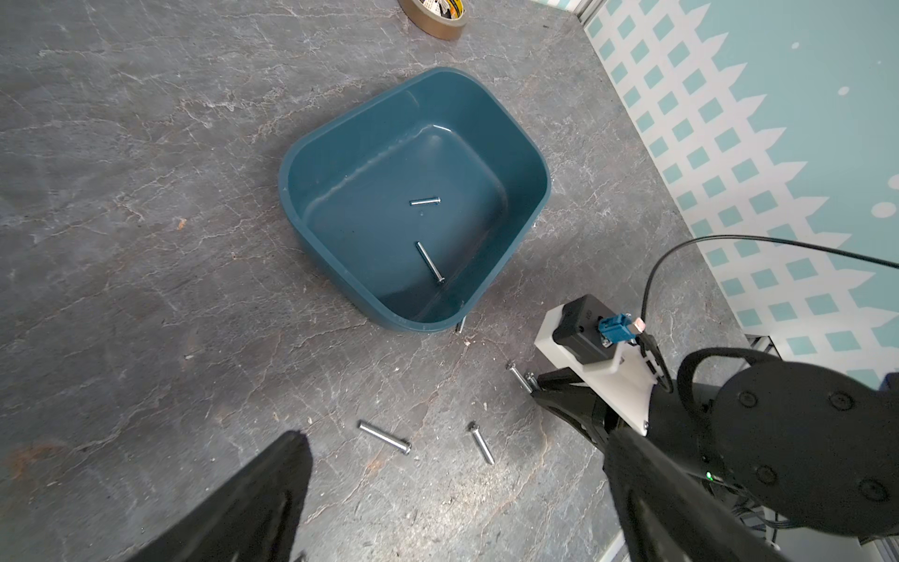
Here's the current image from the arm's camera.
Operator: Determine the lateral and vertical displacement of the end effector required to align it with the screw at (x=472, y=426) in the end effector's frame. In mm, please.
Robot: In the gripper's frame, pointing the fingers straight at the screw at (x=472, y=426) calls for a shift of 17 millimeters to the right and 144 millimeters down.
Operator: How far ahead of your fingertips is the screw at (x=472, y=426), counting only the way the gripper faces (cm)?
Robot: 12.3 centimeters more.
